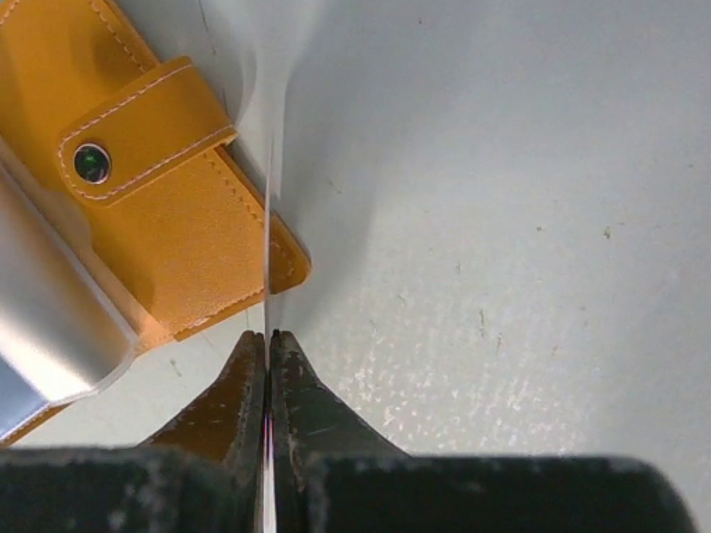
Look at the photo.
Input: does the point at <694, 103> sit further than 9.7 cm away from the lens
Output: Yes.
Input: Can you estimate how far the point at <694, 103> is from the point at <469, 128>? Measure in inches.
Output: It's about 1.6 in.
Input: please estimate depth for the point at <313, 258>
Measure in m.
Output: Its depth is about 0.165 m.
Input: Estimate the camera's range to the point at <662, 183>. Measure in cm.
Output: The camera is 13.2 cm from the point at <662, 183>.
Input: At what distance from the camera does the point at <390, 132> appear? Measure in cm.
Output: About 14.1 cm from the camera.
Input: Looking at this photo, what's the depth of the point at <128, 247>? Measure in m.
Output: Roughly 0.170 m.
